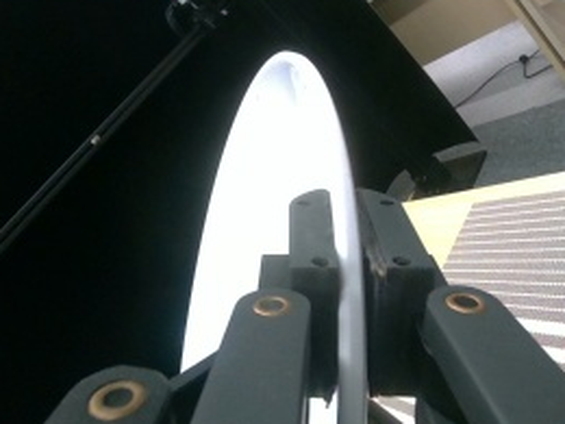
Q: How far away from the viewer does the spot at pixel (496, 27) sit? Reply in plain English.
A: 63.8 inches, roughly.
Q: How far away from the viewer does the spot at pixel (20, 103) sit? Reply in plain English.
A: 48.3 inches, roughly.
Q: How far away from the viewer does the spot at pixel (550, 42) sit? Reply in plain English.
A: 60.1 inches, roughly.
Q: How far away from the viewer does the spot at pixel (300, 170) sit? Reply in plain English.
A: 8.3 inches, roughly.
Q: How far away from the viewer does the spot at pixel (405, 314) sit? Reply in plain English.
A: 3.1 inches, roughly.
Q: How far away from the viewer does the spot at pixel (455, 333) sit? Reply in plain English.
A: 2.5 inches, roughly.
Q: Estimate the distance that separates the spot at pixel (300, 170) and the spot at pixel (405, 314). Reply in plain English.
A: roughly 5.4 inches
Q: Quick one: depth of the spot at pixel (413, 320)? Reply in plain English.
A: The depth is 3.1 inches.
